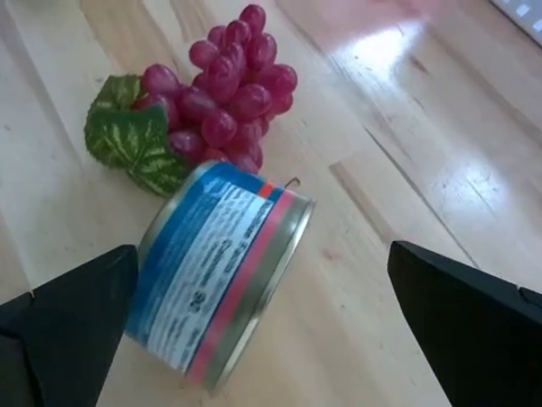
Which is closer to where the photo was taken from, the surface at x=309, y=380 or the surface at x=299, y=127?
The surface at x=309, y=380
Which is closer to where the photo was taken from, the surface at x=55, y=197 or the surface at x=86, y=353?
The surface at x=86, y=353
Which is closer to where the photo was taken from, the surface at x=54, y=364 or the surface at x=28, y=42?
The surface at x=54, y=364
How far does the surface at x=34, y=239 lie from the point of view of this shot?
0.174m
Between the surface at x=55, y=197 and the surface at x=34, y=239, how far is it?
0.025m
